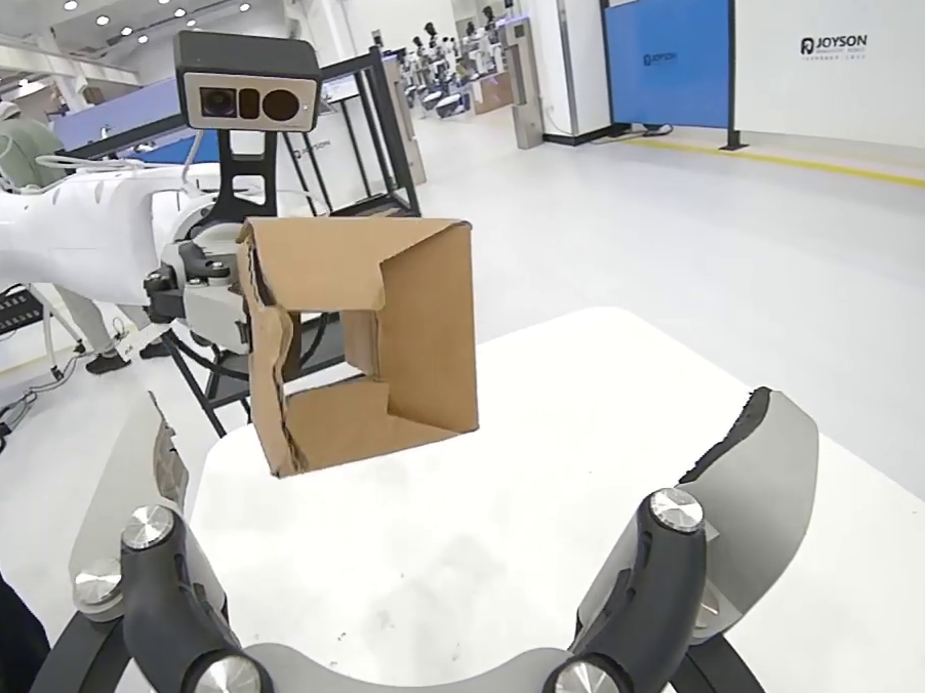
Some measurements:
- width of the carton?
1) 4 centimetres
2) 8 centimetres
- 2
